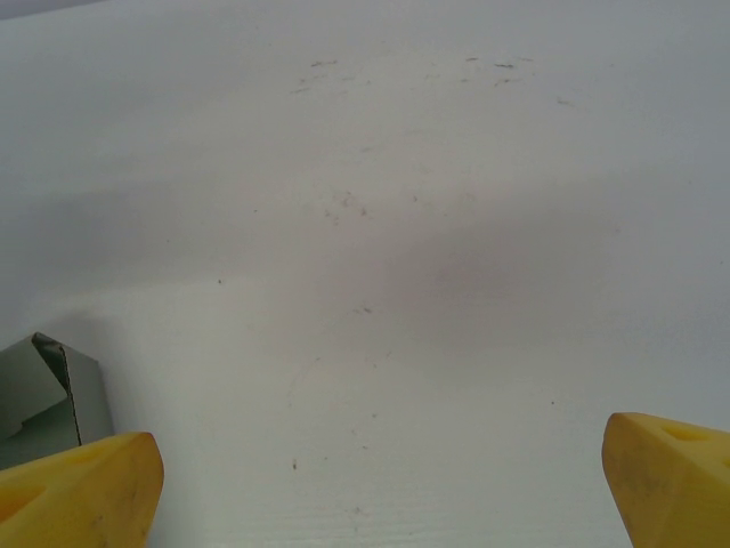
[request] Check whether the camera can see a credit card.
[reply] no
[request] What is the distance between the camera and the point at x=590, y=488? Give it in cm.
[reply] around 21.5 cm
[request] farther from camera: the point at x=448, y=458 or the point at x=232, y=69?
[reply] the point at x=232, y=69
[request] Point to the box, then give the depth in cm.
[reply] x=43, y=394, 25.7 cm
